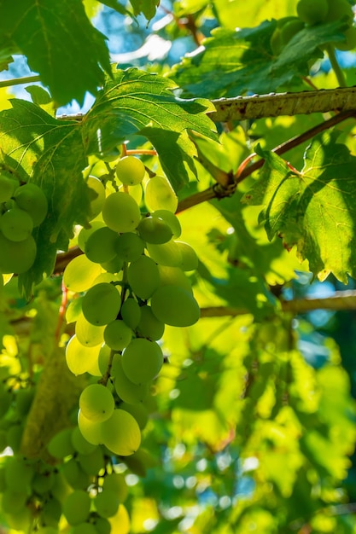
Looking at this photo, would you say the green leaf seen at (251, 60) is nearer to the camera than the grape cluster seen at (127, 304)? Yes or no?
No

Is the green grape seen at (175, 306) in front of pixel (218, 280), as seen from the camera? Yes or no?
Yes

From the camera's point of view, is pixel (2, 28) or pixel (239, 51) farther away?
I think pixel (239, 51).

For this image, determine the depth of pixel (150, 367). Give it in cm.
Looks like 45.3 cm.

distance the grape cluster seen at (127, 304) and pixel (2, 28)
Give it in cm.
About 13.4 cm, straight-line.

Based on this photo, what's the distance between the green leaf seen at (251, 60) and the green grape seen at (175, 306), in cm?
~27.1 cm

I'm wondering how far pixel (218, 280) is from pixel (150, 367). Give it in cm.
Close to 27.0 cm.

